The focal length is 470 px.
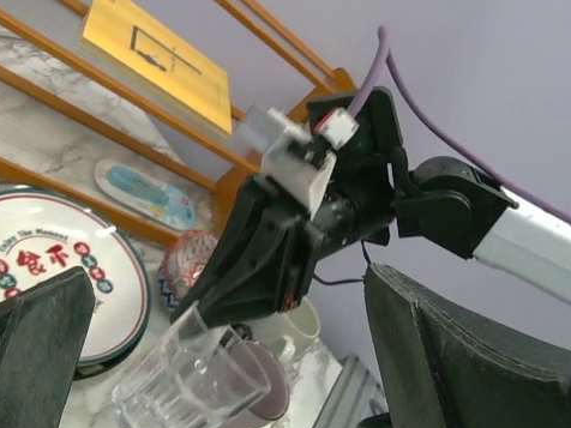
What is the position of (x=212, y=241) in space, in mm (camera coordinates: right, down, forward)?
(-95, 36, 606)

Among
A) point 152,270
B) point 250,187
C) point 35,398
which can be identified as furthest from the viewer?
point 152,270

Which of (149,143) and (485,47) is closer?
(485,47)

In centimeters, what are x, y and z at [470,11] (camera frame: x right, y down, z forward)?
(25.0, -27.5, 65.4)

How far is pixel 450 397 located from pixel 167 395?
262 millimetres

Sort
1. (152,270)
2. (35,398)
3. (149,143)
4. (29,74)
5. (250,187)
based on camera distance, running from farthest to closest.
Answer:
(149,143) → (29,74) → (152,270) → (250,187) → (35,398)

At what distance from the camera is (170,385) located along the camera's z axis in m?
0.311

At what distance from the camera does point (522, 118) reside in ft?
2.168

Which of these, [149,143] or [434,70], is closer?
[434,70]

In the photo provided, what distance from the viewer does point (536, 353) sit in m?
0.081

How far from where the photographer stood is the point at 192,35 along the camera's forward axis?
0.822 metres

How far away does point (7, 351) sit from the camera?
0.092 m

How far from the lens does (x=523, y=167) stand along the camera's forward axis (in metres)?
0.675

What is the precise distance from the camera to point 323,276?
0.817 meters

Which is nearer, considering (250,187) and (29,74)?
(250,187)

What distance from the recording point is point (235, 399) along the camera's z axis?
31.3cm

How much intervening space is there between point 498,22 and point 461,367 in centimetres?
67.5

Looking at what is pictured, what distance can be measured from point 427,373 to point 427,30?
67.0cm

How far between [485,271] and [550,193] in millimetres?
143

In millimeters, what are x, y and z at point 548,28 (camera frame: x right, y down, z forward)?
(337, -238, 626)

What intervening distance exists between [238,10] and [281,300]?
32.7 cm

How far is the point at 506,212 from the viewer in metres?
0.371

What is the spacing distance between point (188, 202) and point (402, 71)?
14.75 inches
